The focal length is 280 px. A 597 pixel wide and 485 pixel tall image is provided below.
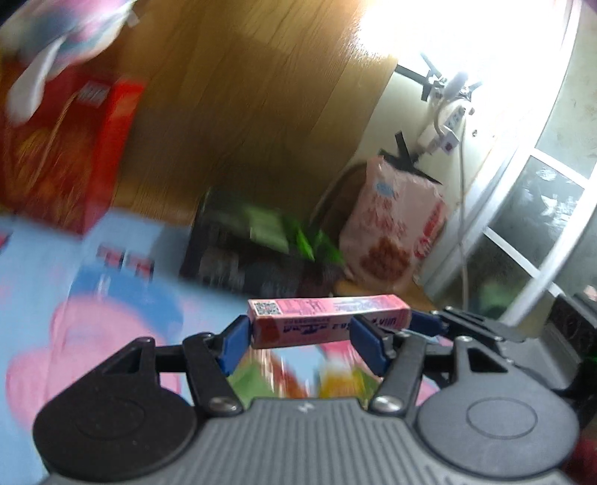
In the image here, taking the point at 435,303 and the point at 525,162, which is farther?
the point at 435,303

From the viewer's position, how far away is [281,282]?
0.35m

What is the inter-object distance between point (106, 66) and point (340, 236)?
0.50 m

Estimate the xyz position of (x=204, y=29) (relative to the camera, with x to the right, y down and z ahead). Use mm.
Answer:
(-142, -318, 272)

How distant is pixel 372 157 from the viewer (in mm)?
467

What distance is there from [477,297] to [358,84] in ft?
2.00

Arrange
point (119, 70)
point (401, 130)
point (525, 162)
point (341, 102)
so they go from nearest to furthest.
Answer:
point (119, 70), point (341, 102), point (401, 130), point (525, 162)

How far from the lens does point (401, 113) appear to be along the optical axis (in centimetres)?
47.0

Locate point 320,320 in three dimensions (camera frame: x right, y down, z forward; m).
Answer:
(0.008, 0.033, 0.142)

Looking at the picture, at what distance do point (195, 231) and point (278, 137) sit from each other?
0.21 metres

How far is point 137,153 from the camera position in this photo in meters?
0.35

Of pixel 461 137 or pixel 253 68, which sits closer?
pixel 253 68

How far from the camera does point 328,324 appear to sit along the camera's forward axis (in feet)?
0.48

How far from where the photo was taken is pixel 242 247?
1.018 ft

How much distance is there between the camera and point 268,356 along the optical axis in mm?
272

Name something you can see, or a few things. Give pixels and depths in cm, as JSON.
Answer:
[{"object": "pink candy box", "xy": [328, 320], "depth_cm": 14.4}]

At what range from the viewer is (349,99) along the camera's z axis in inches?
15.71

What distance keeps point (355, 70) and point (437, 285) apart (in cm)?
61.8
